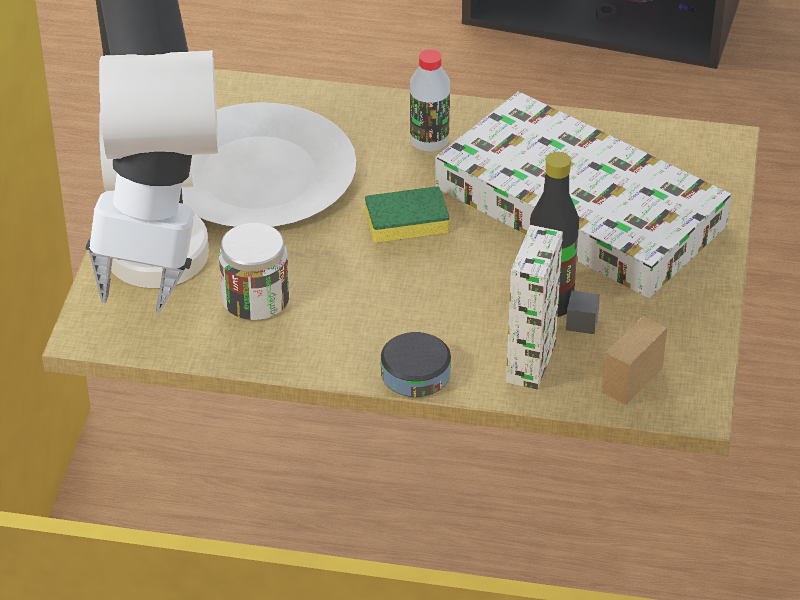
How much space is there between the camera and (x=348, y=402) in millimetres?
2724

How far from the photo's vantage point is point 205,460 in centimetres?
365.2

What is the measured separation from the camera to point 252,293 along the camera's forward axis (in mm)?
2769

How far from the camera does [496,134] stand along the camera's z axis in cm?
299.2

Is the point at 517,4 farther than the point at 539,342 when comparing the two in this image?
Yes

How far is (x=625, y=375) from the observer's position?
2667mm

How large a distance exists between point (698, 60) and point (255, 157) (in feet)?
5.307

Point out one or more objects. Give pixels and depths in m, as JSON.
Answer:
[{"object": "sponge", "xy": [406, 214], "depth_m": 2.912}, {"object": "box", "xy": [533, 306], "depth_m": 2.627}]

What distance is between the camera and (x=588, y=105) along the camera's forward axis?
4.339 metres

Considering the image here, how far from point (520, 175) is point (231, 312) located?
0.427m

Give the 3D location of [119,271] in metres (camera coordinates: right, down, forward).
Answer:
(-0.356, -0.036, 2.849)

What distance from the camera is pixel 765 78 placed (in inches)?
173.30

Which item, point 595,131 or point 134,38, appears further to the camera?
point 595,131

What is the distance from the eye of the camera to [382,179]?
9.872ft

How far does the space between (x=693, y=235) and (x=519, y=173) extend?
244mm

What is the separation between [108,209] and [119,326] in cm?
58.2

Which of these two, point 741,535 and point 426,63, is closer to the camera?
point 426,63

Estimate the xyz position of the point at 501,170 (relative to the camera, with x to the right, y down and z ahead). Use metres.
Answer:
(0.133, -0.169, 2.937)
